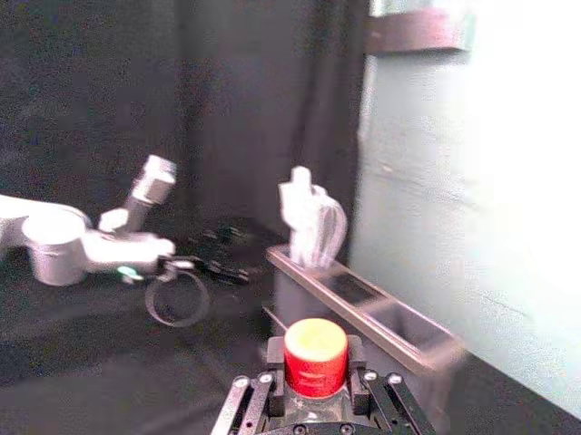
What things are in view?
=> Red-capped item, gripper, robot arm, dark curtain, open-topped container, wall
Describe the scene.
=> A gripper holds an item with a red top in the foreground. Behind it are a white robot arm on the left, a container with open compartments on the right, and a dark curtain. A pale wall runs along the right side.
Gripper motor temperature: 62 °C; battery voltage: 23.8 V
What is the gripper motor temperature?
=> 62 °C
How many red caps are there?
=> One
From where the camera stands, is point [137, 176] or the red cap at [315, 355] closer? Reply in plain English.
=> Of the two, point [137, 176] and the red cap at [315, 355], the one nearest the camera is the red cap at [315, 355].
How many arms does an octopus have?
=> Eight
